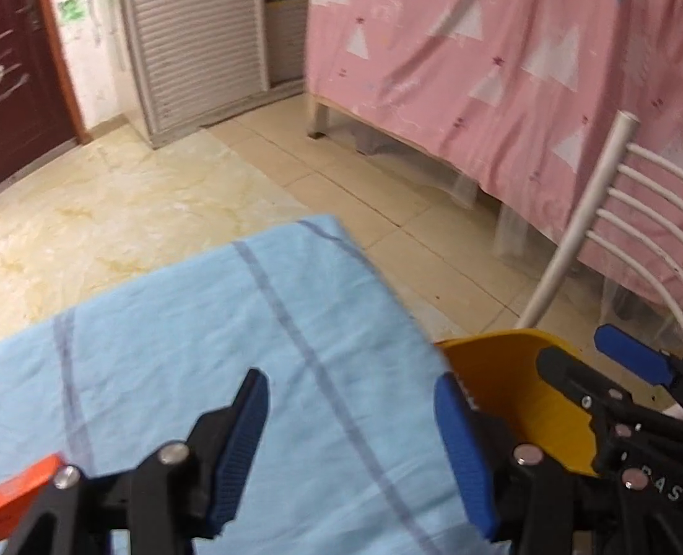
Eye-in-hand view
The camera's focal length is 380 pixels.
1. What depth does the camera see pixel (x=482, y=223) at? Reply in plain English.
Close to 57.8 inches.
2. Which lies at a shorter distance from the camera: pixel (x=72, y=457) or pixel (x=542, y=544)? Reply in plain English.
Should be pixel (x=542, y=544).
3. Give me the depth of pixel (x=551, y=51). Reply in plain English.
I'd estimate 35.1 inches.
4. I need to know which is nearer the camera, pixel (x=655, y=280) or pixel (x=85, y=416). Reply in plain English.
Pixel (x=85, y=416) is closer.
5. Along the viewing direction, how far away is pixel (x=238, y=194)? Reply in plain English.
Roughly 61.4 inches.
